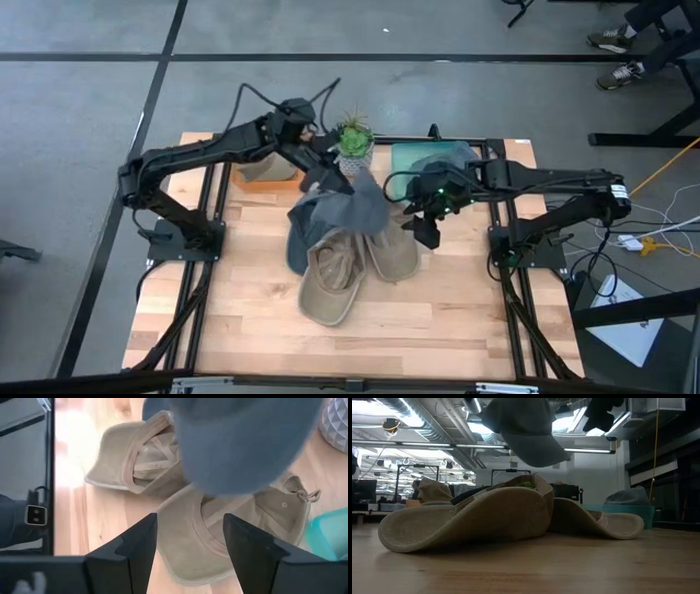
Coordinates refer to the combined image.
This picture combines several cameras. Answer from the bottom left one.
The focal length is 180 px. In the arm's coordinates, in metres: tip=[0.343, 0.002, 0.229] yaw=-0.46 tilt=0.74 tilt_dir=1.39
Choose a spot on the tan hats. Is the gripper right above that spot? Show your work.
Tan hats: pixel (218, 533)
Going straight down, the gripper lands at: (208, 546)
Error right in the image ≈ 0.018 m
Error up in the image ≈ 0.021 m
Image right, in the arm's axes = (cos(yaw), sin(yaw)) = (cos(-0.46), sin(-0.46)) = (0.896, -0.444)
Image up, in the arm's axes = (-sin(yaw), cos(yaw)) = (0.444, 0.896)
Move = error right × image right + error up × image up = 0.018 × (0.896, -0.444) + 0.021 × (0.444, 0.896) = (0.025, 0.011) m
New position = tip + move = (0.343, 0.002) + (0.025, 0.011) = (0.368, 0.013) m
Distance to move = √(0.025² + 0.011²) = 0.027 m
Lined up (within 0.02 m)? 0.027 ≥ 0.02, so no
